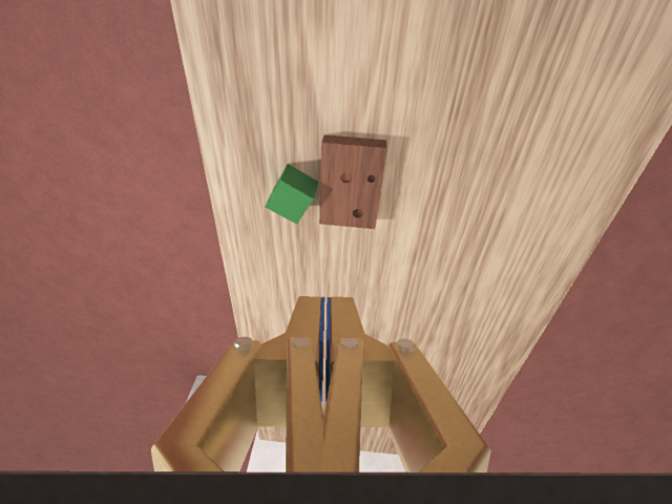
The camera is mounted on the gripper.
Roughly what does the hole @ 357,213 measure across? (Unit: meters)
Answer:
~0.013m
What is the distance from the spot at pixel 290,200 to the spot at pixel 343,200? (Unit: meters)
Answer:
~0.065m
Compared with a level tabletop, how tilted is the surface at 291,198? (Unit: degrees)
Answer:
~0 deg
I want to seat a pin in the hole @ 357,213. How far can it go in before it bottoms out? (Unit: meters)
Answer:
~0.007m
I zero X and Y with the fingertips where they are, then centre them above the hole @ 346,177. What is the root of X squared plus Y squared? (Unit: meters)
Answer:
~0.090m
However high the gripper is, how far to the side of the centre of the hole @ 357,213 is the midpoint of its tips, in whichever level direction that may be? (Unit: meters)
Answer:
~0.138m
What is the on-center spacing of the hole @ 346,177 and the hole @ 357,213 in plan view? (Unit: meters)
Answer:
~0.050m
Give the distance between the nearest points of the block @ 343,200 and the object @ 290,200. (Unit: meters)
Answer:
~0.005m
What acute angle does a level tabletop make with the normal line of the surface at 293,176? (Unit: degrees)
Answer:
~0 deg
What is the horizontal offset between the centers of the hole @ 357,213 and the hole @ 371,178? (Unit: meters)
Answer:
~0.050m
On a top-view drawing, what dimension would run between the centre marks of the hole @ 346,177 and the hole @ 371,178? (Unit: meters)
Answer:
~0.029m
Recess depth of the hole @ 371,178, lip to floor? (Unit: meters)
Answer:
~0.005m
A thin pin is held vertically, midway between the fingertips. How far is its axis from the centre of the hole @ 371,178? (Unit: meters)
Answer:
~0.092m
